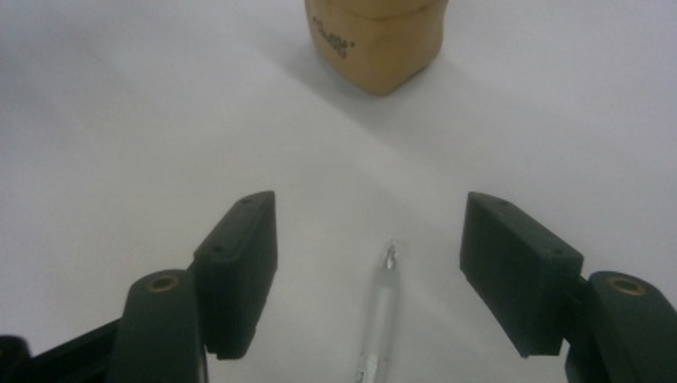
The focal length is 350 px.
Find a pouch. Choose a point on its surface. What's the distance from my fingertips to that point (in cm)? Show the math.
Where the fingertips would meet: at (365, 211), depth ≈ 11.2 cm
Pouch: at (374, 40), depth ≈ 17.8 cm
Ahead = object depth − fingertip depth = 17.8 − 11.2 = 6.6 cm
Right of the fingertips ≈ 1.0 cm
Down from the fingertips ≈ -8.4 cm
Distance = √(ahead² + right² + down²) = √(6.6² + 1.0² + (-8.4)²) = 10.7 cm
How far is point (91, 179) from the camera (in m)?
0.214
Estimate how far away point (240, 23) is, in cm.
25.7
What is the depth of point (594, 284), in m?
0.064
